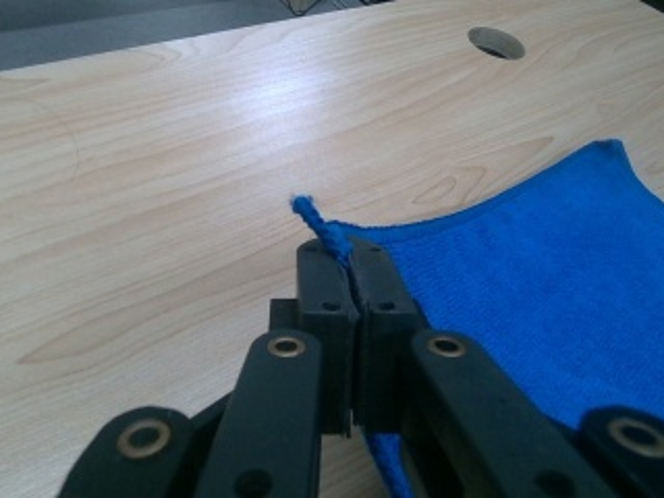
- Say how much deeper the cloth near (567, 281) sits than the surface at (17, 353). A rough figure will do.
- About 3 in.
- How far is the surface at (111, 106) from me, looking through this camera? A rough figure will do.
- About 10 in.
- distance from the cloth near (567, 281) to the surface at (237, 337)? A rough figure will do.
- About 7 in.
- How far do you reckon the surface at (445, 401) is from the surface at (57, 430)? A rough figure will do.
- About 6 in.
